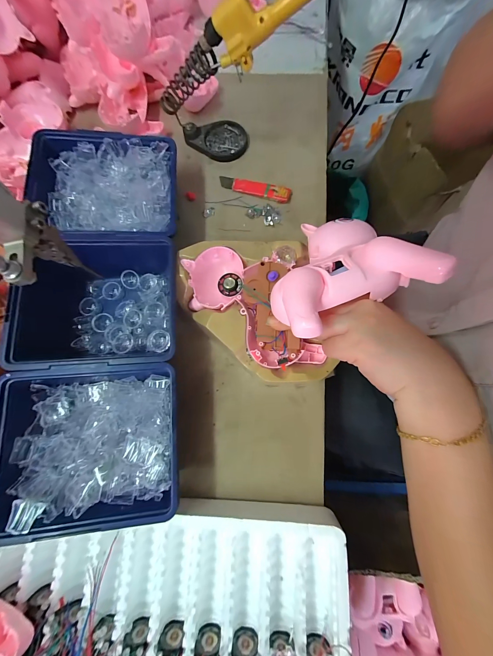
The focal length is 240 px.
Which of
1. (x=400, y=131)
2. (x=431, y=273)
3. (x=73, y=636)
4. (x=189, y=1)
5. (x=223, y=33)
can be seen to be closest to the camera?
(x=431, y=273)

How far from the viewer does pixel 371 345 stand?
0.553 feet

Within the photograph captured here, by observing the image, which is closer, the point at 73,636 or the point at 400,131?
the point at 73,636

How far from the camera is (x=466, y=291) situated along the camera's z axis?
18.8cm

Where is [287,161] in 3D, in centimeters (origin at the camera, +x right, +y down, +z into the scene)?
(6.1, -24.6, 35.2)

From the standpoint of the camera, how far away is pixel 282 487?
0.264m

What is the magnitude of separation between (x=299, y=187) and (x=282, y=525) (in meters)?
0.409

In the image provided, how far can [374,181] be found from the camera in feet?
2.400

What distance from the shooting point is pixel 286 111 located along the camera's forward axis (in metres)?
0.369

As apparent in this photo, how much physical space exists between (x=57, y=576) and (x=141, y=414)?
0.549 feet

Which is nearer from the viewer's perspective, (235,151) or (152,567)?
(152,567)

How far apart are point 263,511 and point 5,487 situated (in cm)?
24.0

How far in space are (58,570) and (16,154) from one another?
1.641ft

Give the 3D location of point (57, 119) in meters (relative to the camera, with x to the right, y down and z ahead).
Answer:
(-0.256, -0.285, 0.334)

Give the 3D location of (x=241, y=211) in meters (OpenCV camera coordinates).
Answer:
(-0.005, -0.168, 0.347)

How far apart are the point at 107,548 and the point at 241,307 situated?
280mm

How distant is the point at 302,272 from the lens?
7.69 inches

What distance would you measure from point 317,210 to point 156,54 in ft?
0.958

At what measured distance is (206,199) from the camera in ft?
1.159

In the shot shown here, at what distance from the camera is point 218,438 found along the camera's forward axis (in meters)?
0.283

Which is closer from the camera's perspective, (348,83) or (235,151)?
(235,151)

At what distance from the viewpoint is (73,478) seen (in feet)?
0.778

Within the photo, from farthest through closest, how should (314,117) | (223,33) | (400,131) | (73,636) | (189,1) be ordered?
1. (400,131)
2. (189,1)
3. (314,117)
4. (223,33)
5. (73,636)
